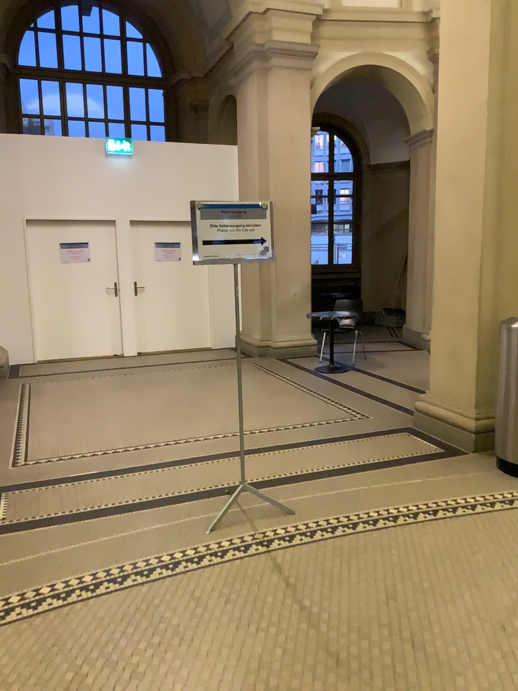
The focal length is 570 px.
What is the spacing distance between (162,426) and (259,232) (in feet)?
7.73

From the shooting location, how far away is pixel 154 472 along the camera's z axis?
389 cm

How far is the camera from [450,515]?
3.16 m

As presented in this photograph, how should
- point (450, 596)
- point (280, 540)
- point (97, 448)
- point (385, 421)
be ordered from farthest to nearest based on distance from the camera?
1. point (385, 421)
2. point (97, 448)
3. point (280, 540)
4. point (450, 596)

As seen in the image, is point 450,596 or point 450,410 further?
point 450,410

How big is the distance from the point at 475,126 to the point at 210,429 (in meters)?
3.05

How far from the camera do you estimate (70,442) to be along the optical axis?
4488mm

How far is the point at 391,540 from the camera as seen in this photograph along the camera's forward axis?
2.91 meters

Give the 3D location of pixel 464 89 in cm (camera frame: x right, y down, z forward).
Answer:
(148, -178, 411)

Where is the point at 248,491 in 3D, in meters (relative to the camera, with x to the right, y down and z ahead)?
(-0.06, 0.95, 3.54)

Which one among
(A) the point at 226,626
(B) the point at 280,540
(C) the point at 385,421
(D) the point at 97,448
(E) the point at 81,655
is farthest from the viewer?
(C) the point at 385,421

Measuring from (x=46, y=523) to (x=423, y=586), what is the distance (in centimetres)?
200

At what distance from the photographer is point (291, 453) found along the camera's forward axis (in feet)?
13.7

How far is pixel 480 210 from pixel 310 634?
3.07m

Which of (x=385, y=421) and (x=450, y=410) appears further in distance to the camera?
(x=385, y=421)

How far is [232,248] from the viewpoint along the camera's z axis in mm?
3088

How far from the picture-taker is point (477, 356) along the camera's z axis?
4.22 m

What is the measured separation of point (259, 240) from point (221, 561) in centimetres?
166

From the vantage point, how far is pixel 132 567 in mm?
2701

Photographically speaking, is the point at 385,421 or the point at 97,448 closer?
the point at 97,448

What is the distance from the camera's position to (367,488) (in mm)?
3539

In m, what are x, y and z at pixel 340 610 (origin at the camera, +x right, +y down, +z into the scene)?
(0.34, 1.11, 2.35)

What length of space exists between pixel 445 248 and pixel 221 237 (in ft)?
6.77
